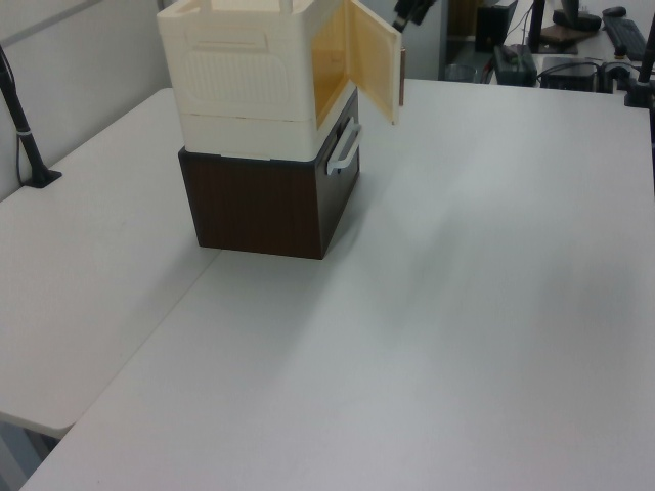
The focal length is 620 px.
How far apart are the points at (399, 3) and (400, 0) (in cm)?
0.5
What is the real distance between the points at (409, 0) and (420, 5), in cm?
3.4
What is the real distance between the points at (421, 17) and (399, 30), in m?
0.100
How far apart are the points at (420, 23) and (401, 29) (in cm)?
9.4
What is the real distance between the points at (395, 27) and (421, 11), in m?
0.100
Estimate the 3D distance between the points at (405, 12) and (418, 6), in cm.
3.0
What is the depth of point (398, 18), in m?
1.059
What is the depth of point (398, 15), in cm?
105.6
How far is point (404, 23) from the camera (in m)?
1.065
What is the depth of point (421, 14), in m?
1.139
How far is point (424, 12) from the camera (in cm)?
113.4
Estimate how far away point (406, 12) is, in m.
1.029
